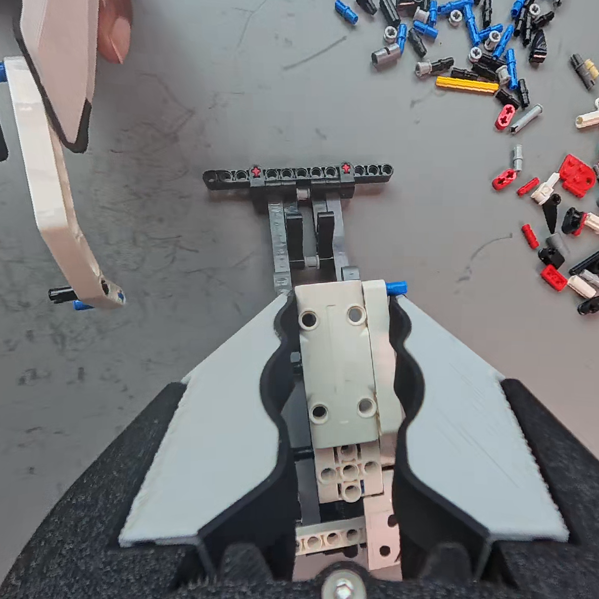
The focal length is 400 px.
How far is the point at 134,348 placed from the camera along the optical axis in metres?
0.22

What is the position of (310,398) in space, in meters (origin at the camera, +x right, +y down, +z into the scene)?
(0.004, 0.034, 0.134)

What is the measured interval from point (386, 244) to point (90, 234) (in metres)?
0.16

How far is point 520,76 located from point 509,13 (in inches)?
1.65

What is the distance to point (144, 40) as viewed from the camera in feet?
0.81

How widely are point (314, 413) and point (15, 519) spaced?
0.18 m

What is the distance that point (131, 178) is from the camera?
23.5cm

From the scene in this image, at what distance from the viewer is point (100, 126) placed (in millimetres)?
239

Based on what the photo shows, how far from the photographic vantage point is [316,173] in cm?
22.8

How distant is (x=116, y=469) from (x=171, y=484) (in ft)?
0.04

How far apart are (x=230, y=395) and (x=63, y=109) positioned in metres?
0.10

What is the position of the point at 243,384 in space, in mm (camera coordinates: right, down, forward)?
(-12, 20, 93)

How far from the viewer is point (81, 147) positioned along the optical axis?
0.459ft

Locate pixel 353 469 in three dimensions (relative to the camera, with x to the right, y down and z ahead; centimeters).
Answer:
(2.0, 6.2, 13.7)

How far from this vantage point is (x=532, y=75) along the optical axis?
254 mm

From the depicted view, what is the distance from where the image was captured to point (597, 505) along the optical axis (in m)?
0.06

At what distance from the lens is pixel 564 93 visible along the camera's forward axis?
253 millimetres
